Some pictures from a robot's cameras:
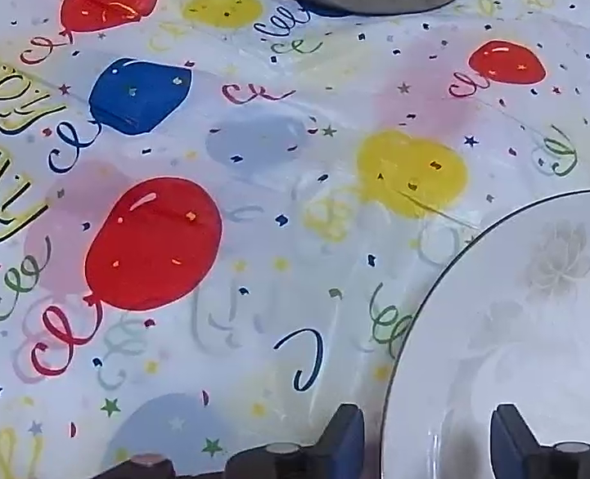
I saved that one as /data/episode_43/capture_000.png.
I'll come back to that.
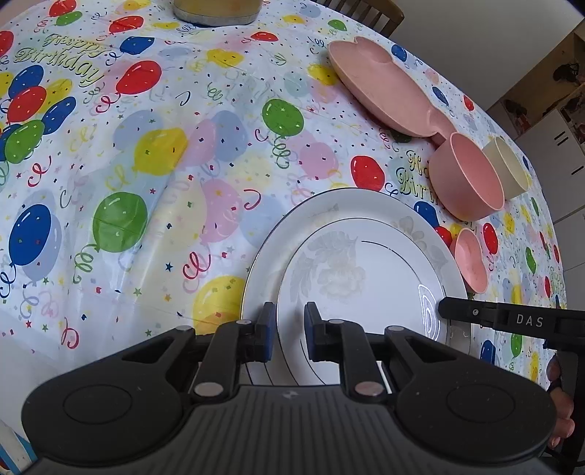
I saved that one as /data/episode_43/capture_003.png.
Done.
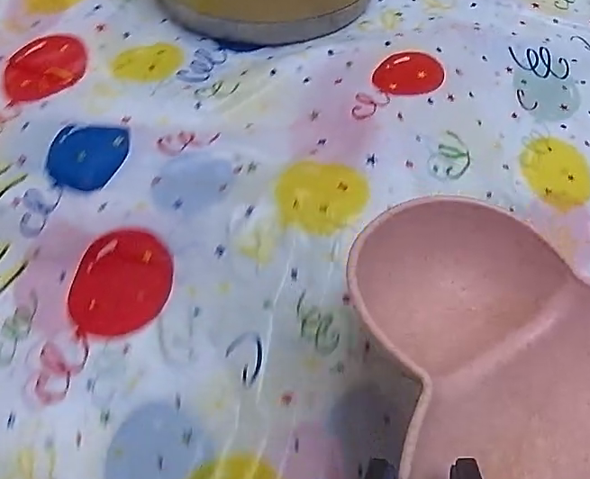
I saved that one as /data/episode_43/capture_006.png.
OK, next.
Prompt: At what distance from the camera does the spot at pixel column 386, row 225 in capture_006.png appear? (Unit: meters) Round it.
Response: Approx. 0.19 metres.

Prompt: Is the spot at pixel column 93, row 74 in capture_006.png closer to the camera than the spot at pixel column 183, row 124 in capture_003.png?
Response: No.

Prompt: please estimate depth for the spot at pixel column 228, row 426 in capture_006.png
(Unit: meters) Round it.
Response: Approx. 0.24 metres.

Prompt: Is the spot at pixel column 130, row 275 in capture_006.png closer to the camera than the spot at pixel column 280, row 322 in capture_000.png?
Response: No.

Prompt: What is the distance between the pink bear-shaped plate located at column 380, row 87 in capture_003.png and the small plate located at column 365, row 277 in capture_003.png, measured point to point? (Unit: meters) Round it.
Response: Approx. 0.32 metres.

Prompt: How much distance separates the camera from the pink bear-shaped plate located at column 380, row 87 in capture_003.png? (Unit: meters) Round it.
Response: Approx. 0.35 metres.

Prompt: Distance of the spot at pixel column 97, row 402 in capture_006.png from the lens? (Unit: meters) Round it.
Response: Approx. 0.25 metres.

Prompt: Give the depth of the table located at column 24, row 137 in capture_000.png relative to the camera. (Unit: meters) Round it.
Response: Approx. 0.22 metres.

